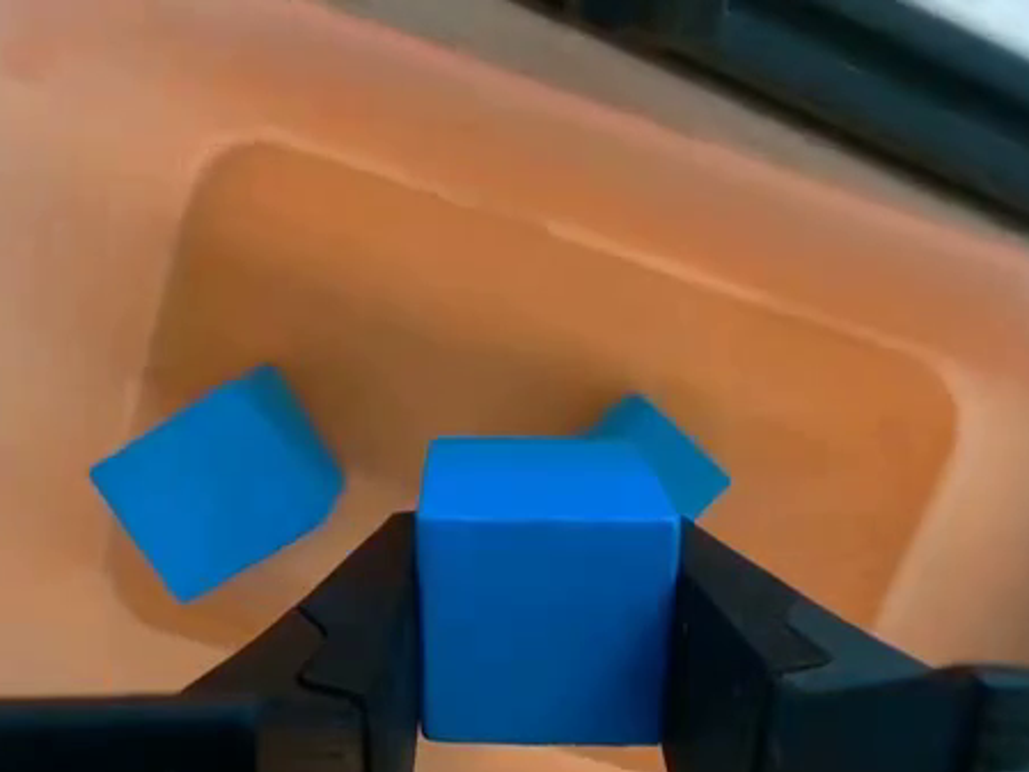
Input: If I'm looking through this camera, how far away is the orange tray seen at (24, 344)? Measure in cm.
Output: 15.8 cm
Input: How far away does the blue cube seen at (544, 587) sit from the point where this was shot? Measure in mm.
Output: 84 mm
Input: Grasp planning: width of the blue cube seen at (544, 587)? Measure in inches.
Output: 1.1 in
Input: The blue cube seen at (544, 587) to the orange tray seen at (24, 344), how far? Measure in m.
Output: 0.131 m
